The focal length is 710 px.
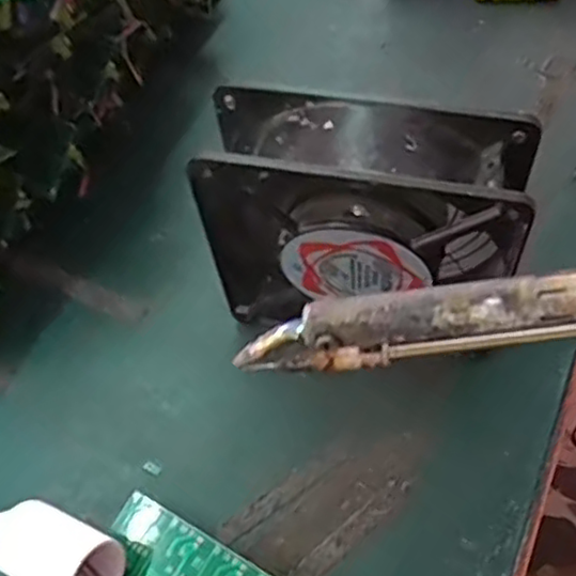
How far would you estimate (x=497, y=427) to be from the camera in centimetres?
30.6

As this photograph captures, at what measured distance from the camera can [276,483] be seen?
0.306 metres

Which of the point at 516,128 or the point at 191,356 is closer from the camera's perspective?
the point at 516,128

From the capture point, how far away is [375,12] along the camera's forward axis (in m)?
0.461

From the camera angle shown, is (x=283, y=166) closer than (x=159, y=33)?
Yes

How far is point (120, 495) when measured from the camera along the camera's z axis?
1.008 ft

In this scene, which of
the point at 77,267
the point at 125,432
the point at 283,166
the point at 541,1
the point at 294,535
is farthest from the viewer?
the point at 541,1

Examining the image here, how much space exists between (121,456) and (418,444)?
0.130 meters

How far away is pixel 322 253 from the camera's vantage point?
27.8 centimetres

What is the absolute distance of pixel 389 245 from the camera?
26.2 cm

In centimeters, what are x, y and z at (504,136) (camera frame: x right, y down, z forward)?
(7.7, -5.4, 24.9)

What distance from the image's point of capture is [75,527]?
0.278 m

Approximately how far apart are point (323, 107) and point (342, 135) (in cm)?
1.7

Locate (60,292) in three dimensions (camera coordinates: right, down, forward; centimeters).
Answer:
(-11.3, 0.2, 36.7)

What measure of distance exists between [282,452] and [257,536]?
3.7cm

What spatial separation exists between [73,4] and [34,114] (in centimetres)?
6.8

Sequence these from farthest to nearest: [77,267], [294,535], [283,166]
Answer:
1. [77,267]
2. [294,535]
3. [283,166]

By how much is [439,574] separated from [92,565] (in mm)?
134

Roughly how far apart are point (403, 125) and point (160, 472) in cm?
17.8

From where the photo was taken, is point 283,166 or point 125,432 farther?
point 125,432

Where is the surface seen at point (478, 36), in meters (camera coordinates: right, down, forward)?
(0.118, -0.155, 0.437)

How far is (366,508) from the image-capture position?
296 mm

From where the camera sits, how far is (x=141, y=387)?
0.337 m
